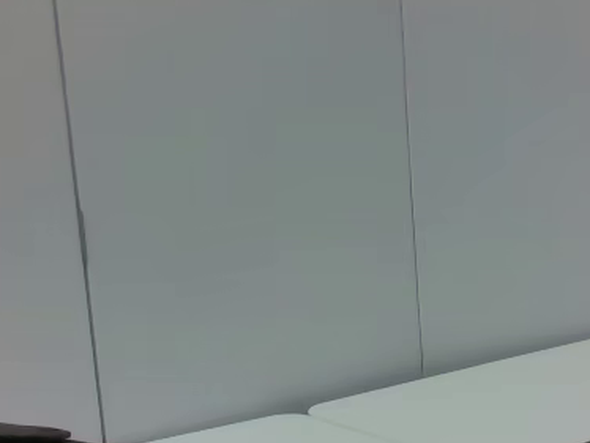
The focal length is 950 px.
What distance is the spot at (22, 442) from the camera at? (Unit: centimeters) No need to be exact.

Roughly 51 cm from the viewpoint.

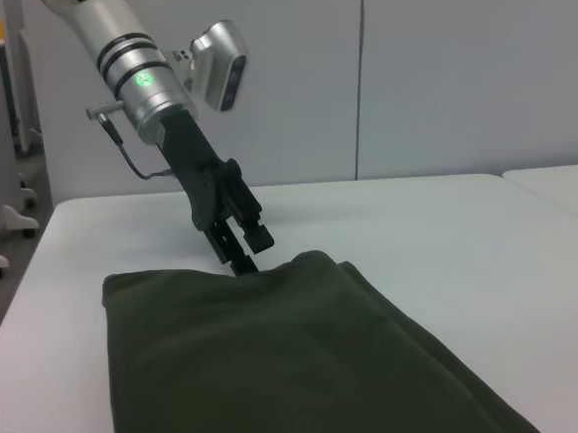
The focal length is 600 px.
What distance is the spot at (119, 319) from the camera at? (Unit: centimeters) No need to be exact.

Roughly 47 cm from the viewpoint.

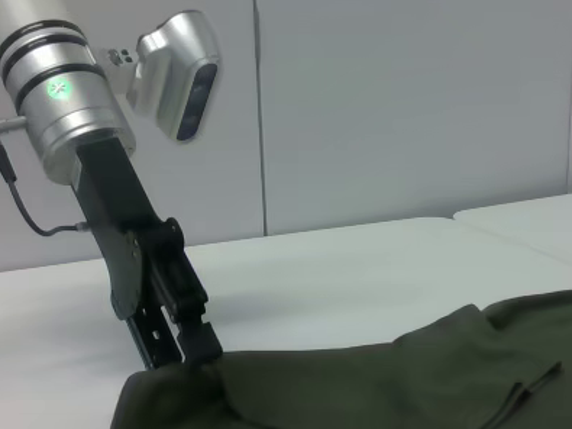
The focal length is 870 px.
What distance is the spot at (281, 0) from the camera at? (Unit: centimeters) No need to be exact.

Roughly 87 cm from the viewpoint.

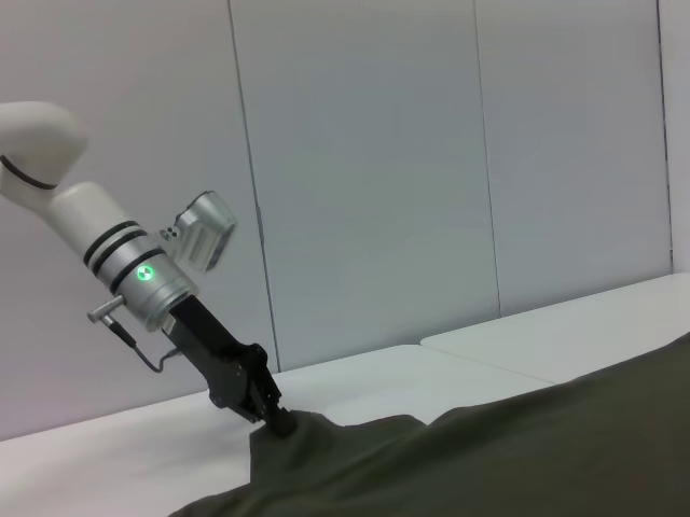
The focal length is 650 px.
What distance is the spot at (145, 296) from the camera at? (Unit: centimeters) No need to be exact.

Roughly 58 cm from the viewpoint.

